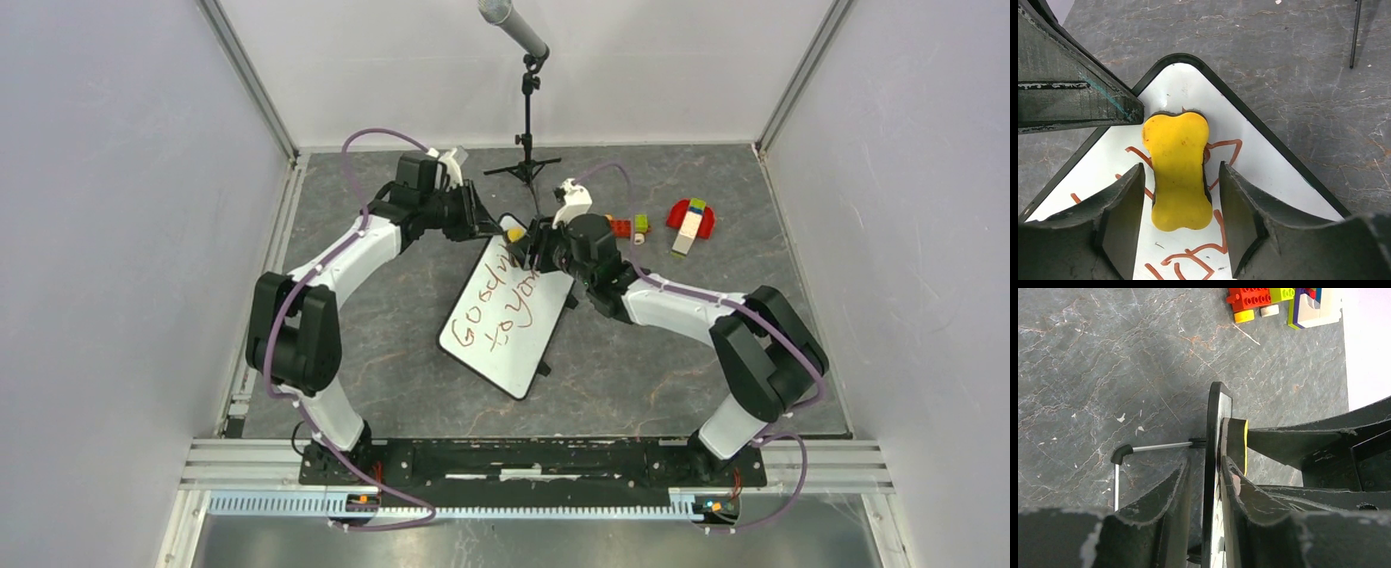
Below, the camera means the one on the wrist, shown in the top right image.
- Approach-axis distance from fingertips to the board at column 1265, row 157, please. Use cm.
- Estimated 1.2 cm.
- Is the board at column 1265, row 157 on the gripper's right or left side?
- The board at column 1265, row 157? right.
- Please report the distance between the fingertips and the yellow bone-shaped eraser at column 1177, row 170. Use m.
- The fingertips are 0.007 m from the yellow bone-shaped eraser at column 1177, row 170.
